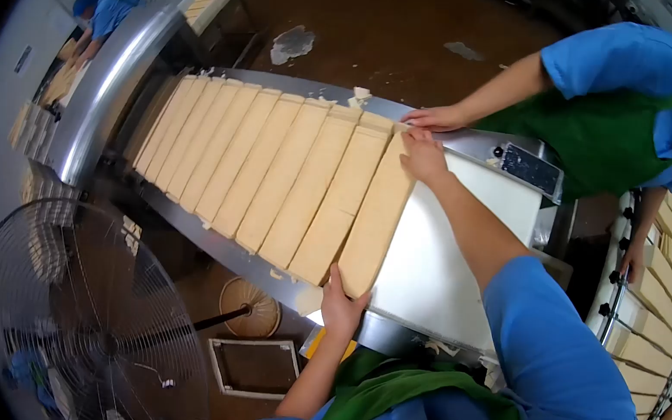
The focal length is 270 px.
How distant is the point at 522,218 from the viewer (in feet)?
1.678

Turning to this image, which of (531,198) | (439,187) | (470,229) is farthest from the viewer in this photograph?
(531,198)

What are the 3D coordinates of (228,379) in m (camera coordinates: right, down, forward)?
(-0.780, 1.154, 1.454)

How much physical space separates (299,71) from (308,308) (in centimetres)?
188.9

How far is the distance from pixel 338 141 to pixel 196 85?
607 mm

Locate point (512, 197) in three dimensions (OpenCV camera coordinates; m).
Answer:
(0.411, -0.030, 0.522)

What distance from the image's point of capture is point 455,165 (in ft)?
1.952

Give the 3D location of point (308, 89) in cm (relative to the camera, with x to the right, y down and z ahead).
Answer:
(-8.5, -33.9, 69.8)

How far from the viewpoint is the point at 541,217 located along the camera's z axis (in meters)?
1.313

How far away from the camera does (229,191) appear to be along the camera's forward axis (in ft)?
2.042

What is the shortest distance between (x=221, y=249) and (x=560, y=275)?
5.063ft

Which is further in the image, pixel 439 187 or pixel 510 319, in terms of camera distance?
pixel 439 187

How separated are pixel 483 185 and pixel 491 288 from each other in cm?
37.9

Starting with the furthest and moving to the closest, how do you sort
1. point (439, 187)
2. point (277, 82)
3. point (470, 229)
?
point (277, 82), point (439, 187), point (470, 229)

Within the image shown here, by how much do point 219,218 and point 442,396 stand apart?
0.592m

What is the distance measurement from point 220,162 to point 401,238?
0.494 meters

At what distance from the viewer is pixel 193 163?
678mm

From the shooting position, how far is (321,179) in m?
0.570

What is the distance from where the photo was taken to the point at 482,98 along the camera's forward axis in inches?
17.73

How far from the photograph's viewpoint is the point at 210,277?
1448 millimetres

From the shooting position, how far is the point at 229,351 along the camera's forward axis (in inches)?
58.51

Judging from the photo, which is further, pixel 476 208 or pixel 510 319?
pixel 476 208

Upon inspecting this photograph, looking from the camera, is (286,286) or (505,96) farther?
(286,286)
